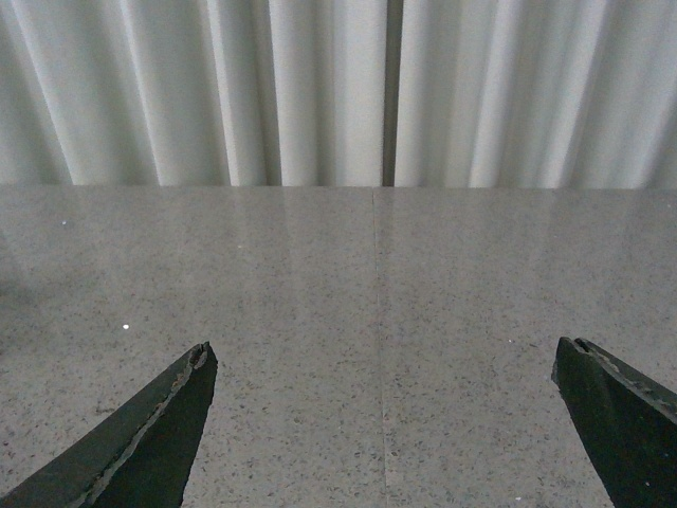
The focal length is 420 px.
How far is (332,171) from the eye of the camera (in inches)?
27.22

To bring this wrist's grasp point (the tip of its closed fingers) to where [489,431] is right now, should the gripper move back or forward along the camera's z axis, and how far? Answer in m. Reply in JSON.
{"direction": "forward", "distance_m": 0.168}

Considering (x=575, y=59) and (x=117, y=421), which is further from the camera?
(x=575, y=59)

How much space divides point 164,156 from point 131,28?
0.577ft

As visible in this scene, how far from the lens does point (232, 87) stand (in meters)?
0.600

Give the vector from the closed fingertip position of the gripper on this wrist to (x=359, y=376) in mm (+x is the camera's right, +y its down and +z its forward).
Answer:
(7, 64, 210)

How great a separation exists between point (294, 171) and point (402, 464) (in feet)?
1.662

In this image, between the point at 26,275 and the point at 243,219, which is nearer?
the point at 26,275

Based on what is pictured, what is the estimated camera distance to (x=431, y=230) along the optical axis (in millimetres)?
520

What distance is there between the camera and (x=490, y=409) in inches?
11.20

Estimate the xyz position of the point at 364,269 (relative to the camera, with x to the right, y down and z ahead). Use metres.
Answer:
(0.026, 0.011, 0.440)

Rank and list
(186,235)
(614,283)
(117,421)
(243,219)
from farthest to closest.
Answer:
(243,219) → (186,235) → (614,283) → (117,421)

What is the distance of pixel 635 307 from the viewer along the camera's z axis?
384 millimetres

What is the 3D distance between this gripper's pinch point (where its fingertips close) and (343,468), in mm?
179

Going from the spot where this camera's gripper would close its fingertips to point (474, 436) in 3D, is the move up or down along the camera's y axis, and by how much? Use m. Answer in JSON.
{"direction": "down", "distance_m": 0.090}

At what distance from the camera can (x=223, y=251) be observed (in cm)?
47.5

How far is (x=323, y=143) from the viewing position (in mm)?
668

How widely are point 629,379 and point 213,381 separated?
8.9 cm

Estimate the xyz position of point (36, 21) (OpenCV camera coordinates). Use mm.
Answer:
(-401, -314, 554)

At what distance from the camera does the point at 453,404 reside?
287mm

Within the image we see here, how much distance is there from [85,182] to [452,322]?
0.621 metres

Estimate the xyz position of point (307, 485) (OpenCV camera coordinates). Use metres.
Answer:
(-0.018, 0.129, 0.239)

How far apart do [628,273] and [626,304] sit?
6.2 centimetres

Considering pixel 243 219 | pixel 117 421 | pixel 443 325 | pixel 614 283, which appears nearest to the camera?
pixel 117 421

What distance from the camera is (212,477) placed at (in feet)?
0.794

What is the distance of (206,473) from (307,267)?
236 millimetres

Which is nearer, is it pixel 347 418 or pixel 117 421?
pixel 117 421
